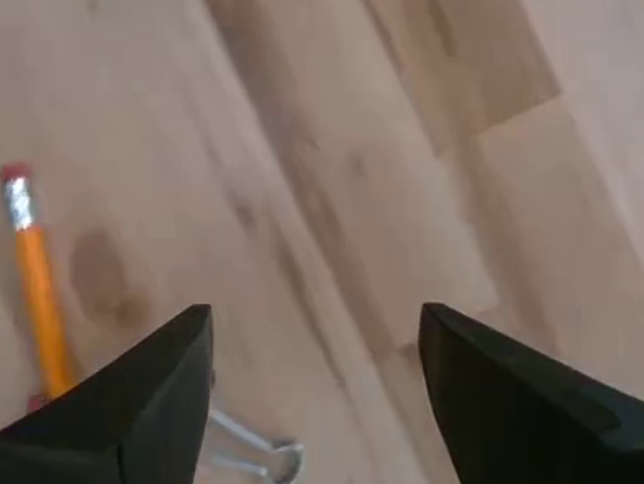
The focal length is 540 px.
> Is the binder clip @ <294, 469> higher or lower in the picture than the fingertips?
lower
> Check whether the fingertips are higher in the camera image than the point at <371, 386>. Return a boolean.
true
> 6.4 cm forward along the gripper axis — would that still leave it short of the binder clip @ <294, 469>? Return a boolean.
false
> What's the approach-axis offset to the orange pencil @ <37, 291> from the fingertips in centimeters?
approx. 5 cm
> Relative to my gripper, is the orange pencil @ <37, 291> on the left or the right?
left
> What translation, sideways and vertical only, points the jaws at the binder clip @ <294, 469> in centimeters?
left by 0 cm and down by 7 cm
